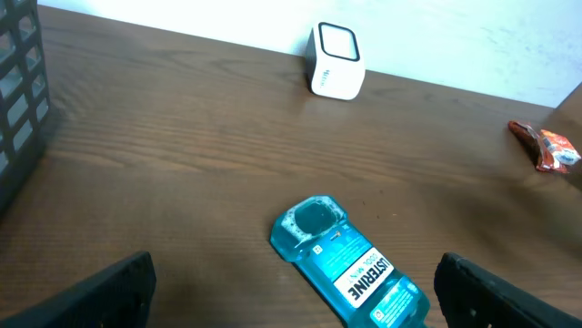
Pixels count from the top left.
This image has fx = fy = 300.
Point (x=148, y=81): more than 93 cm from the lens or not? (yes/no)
No
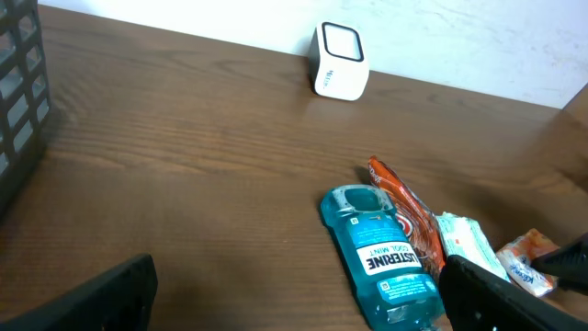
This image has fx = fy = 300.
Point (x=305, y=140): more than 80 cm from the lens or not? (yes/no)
No
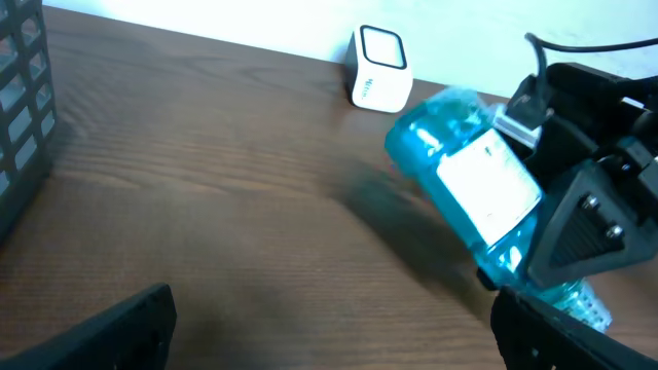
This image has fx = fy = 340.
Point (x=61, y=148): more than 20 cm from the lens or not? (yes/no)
Yes
